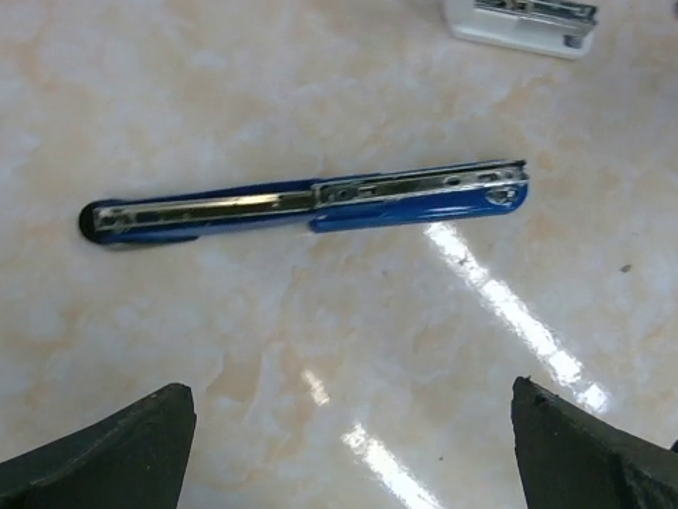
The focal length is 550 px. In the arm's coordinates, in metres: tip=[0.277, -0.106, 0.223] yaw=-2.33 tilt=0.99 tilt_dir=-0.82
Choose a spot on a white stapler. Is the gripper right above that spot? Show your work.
White stapler: pixel (508, 18)
Spot straight below the gripper: (322, 392)
Error right in the picture ~ 0.123 m
Error up in the picture ~ 0.249 m
Picture right, in the arm's axes = (cos(yaw), sin(yaw)) = (cos(-2.33), sin(-2.33)) = (-0.688, -0.725)
Picture up, in the arm's axes = (-sin(yaw), cos(yaw)) = (0.725, -0.688)
Move = error right * picture right + error up * picture up = 0.123 * (-0.688, -0.725) + 0.249 * (0.725, -0.688) = (0.096, -0.260) m
New position = tip + move = (0.277, -0.106) + (0.096, -0.260) = (0.373, -0.366) m
Distance to move = sqrt(0.096**2 + (-0.260)**2) = 0.277 m
Lined up (within 0.02 m)? 0.277 >= 0.02, so no
